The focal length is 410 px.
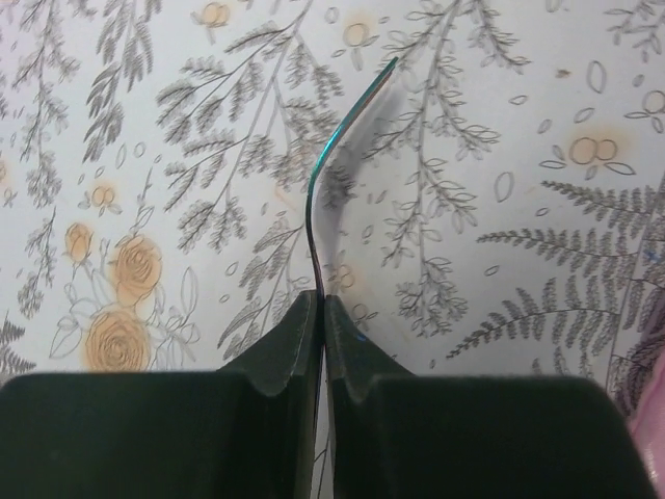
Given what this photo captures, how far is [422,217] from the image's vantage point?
0.492ft

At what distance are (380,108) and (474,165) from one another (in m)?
0.04

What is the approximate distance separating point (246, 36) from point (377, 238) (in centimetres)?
10.5

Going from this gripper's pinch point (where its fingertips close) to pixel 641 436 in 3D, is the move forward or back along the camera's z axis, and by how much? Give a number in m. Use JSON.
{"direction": "back", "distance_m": 0.039}

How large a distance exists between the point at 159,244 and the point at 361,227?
95 mm

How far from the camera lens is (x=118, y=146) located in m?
0.20

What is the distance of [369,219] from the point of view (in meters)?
0.16

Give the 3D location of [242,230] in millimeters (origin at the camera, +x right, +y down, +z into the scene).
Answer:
(-35, -10, 173)

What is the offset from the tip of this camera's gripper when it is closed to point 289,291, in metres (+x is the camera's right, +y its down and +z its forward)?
(-0.013, -0.002, 0.017)

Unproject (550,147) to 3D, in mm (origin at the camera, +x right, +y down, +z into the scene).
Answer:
(77, -36, 137)

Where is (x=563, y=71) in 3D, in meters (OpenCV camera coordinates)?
(0.081, -0.062, 0.136)

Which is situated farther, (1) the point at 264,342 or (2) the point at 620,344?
(2) the point at 620,344

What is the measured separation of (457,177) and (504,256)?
0.106 ft

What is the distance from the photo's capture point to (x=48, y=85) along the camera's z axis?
0.691ft

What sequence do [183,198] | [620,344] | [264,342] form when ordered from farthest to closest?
[183,198] → [620,344] → [264,342]

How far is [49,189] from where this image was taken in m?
0.21

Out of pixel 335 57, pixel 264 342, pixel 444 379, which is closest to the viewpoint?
pixel 444 379

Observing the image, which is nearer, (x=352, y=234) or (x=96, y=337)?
(x=352, y=234)

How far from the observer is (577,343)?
133 mm

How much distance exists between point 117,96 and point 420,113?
145 millimetres

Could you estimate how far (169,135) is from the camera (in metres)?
0.19

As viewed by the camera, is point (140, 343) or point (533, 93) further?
point (140, 343)

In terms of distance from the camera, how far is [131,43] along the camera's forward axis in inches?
7.64

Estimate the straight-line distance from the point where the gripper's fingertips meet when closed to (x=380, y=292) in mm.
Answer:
23

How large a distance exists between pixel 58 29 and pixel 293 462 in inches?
9.77

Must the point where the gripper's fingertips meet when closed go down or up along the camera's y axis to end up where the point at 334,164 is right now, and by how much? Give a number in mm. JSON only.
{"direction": "up", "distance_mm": 53}

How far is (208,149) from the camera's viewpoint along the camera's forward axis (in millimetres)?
179
